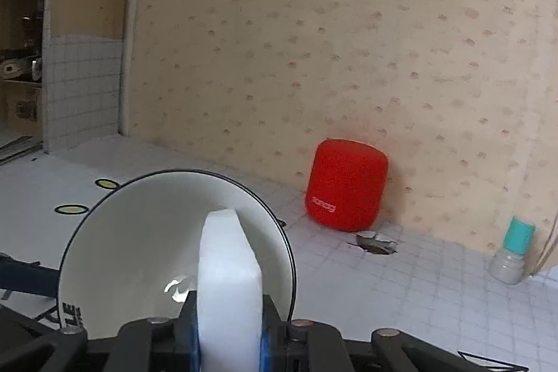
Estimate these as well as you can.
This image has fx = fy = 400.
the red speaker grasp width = 0.08 m
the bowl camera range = 0.18 m
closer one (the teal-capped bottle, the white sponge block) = the white sponge block
